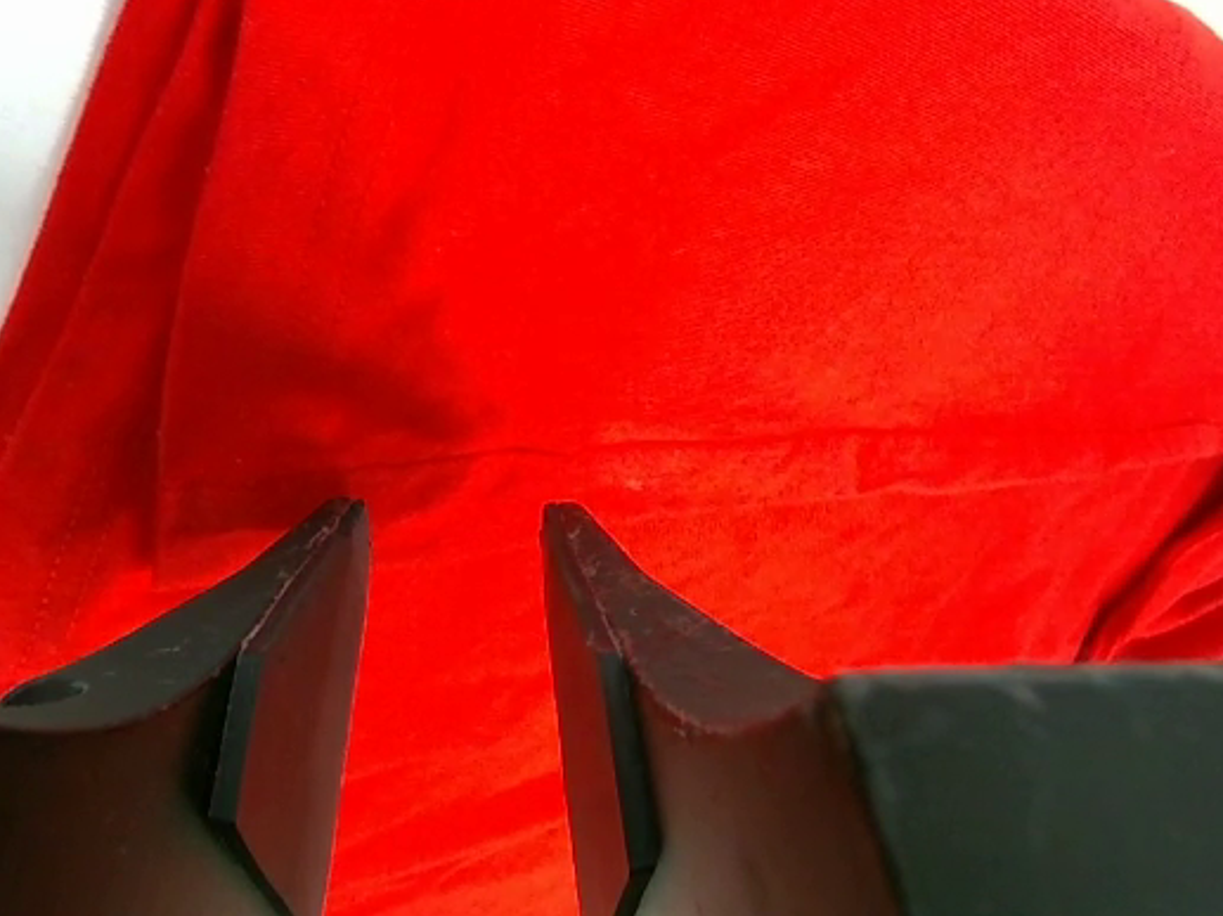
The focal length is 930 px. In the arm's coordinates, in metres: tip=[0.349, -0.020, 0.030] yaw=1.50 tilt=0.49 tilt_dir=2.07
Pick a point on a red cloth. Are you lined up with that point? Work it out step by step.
Red cloth: at (753, 192)
Where the gripper would land: (413, 450)
Error right in the image ≈ 0.064 m
Error up in the image ≈ 0.038 m
Image right, in the arm's axes = (cos(yaw), sin(yaw)) = (cos(1.50), sin(1.50)) = (0.071, 0.997)
Image up, in the arm's axes = (-sin(yaw), cos(yaw)) = (-0.997, 0.071)
Move = error right * image right + error up * image up = 0.064 * (0.071, 0.997) + 0.038 * (-0.997, 0.071) = (-0.033, 0.067) m
Target = tip + move = (0.349, -0.020) + (-0.033, 0.067) = (0.316, 0.047) m
Distance to move = sqrt((-0.033)^2 + 0.067^2) = 0.075 m
Lined up (within 0.02 m)? 0.075 >= 0.02, so no
